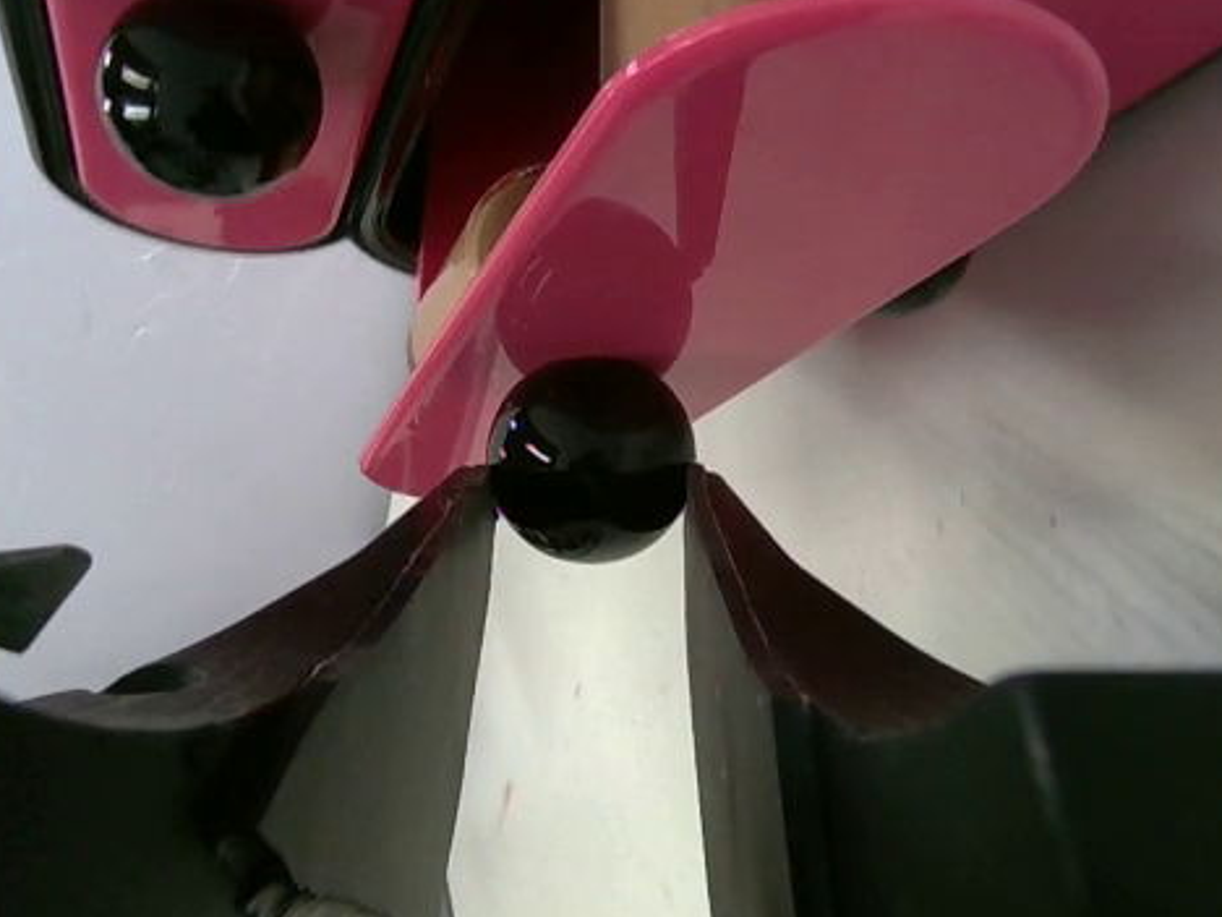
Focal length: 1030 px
<question>Please check if the black knob near (594, 440)'s width goes beyond 0.04 m.</question>
<answer>nope</answer>
<question>the depth at the black knob near (594, 440), in m?</question>
<answer>0.14</answer>
